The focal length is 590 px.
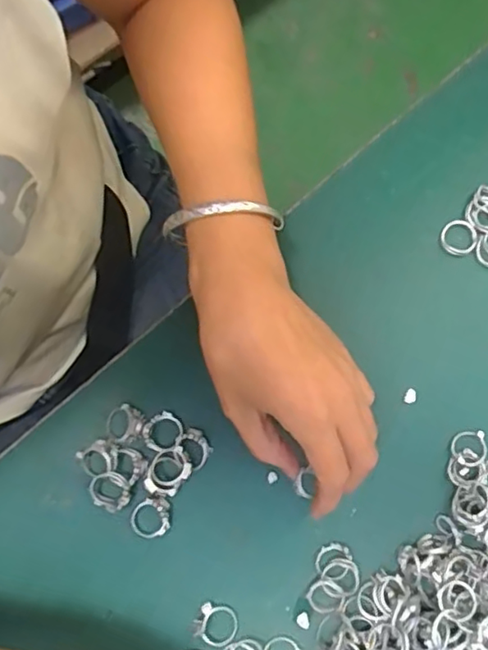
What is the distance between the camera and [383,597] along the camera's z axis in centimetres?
33.1

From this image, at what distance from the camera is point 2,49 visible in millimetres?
226

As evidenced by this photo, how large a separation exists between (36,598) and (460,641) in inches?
9.18

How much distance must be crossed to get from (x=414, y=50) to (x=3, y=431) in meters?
1.020

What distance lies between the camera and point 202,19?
0.313 metres

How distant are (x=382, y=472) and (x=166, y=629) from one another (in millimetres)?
148

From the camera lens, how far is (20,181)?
0.252 meters

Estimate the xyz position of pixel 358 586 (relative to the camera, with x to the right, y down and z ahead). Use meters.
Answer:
(0.068, 0.147, 0.338)

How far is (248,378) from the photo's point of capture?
283 mm

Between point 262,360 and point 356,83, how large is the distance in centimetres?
99.8

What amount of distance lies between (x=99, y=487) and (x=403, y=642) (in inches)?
7.48

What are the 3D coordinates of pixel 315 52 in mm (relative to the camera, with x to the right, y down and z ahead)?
(146, -538, 1127)

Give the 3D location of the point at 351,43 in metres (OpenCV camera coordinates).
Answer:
(0.217, -0.560, 1.123)

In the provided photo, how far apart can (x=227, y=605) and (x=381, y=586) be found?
0.287ft

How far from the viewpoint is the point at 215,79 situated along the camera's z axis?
31.8 centimetres

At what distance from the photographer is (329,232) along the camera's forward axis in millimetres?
370

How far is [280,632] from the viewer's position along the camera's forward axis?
0.342m

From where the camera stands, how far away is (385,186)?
1.210 feet
